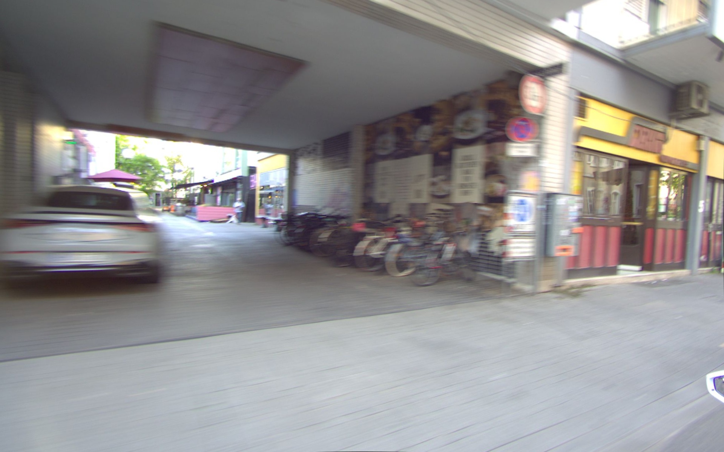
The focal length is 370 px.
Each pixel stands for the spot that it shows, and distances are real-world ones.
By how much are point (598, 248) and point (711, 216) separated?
20.6 ft

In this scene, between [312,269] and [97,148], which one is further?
[97,148]

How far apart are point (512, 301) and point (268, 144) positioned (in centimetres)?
1375

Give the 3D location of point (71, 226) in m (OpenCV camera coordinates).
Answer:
(-3.56, -0.02, 4.51)

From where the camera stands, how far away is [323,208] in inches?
575

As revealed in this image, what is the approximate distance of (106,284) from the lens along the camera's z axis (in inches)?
205

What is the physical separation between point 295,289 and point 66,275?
285cm

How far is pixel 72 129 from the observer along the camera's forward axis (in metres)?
14.7

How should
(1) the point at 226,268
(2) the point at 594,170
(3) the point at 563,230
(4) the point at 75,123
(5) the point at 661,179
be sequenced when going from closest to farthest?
(3) the point at 563,230, (1) the point at 226,268, (2) the point at 594,170, (5) the point at 661,179, (4) the point at 75,123

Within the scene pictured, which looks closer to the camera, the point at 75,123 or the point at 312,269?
the point at 312,269

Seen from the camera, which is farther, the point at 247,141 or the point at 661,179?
the point at 247,141

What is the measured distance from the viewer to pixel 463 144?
8374mm

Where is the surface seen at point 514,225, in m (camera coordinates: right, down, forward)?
(2.48, -0.05, 6.13)

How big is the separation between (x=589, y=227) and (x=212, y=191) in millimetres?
37848

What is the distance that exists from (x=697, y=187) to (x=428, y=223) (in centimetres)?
740

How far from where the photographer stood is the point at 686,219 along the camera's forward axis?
32.9 feet

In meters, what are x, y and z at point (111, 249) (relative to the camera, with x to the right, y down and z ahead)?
(-3.20, 0.25, 4.68)

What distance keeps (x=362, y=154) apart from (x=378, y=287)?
671cm

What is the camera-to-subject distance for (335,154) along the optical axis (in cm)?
1363

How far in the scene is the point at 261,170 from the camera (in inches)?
928

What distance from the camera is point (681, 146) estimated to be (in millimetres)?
9544

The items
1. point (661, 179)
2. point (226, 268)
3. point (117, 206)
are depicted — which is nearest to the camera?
point (117, 206)

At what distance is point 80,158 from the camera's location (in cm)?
1727
